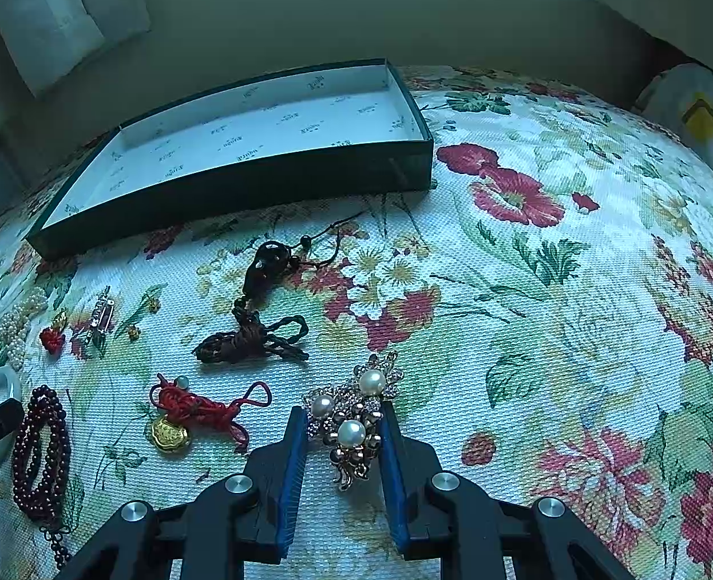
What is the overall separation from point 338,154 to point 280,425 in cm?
14.4

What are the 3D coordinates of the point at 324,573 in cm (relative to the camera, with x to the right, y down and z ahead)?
(-1.0, 9.4, 8.9)

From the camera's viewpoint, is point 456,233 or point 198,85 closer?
point 456,233

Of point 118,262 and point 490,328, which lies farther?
point 118,262

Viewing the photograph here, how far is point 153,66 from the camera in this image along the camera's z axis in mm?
463

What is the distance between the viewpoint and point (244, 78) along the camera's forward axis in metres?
0.514

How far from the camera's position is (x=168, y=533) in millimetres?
57

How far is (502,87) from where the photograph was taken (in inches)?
15.55

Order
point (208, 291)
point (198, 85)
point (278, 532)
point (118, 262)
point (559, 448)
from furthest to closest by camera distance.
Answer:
1. point (198, 85)
2. point (118, 262)
3. point (208, 291)
4. point (559, 448)
5. point (278, 532)

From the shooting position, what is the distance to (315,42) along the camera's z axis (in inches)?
18.88

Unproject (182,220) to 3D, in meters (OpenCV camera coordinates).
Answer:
(-0.118, -0.050, 0.218)

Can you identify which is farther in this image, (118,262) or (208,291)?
(118,262)

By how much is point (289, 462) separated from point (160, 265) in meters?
0.164

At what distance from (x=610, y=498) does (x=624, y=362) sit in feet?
0.212

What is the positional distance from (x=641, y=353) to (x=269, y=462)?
0.562 ft

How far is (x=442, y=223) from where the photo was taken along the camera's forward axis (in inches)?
7.53

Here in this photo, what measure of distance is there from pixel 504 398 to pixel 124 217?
0.254 metres

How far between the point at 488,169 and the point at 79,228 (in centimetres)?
30.4

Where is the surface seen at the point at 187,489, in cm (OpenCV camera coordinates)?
(-6.8, 7.8, 11.2)

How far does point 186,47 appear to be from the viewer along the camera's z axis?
17.84 inches

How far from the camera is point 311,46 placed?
48.4 cm

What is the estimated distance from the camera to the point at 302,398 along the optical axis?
5.27 inches

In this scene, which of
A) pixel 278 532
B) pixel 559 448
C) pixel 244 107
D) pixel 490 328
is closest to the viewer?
pixel 278 532
